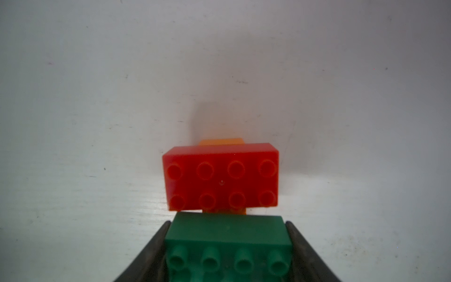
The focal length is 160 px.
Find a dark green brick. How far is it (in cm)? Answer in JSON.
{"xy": [221, 248], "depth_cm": 6.8}
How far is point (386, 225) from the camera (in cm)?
14.4
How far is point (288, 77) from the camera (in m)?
0.12
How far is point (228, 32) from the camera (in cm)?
11.1
